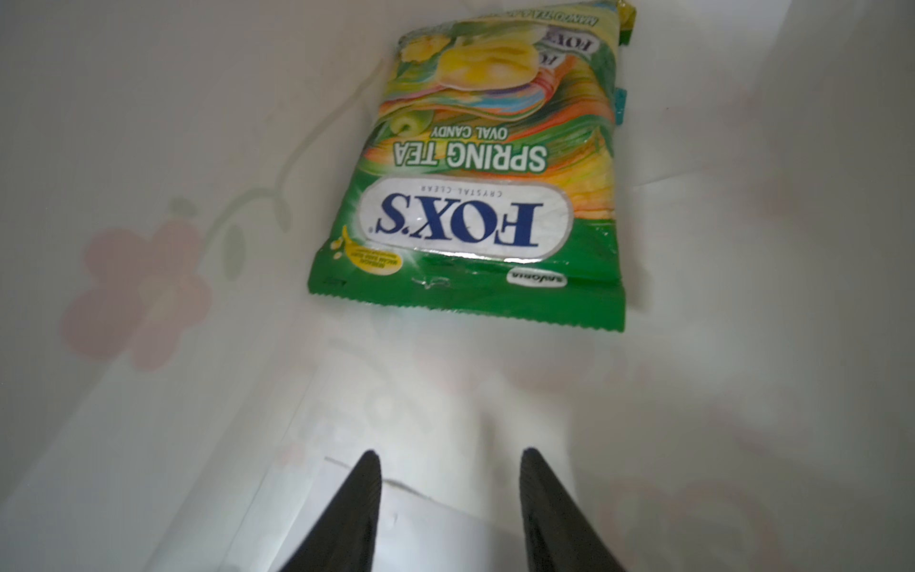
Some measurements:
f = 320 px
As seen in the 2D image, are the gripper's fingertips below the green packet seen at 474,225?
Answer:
yes
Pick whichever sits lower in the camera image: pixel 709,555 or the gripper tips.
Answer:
pixel 709,555
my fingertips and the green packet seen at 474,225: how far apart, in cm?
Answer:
9.3
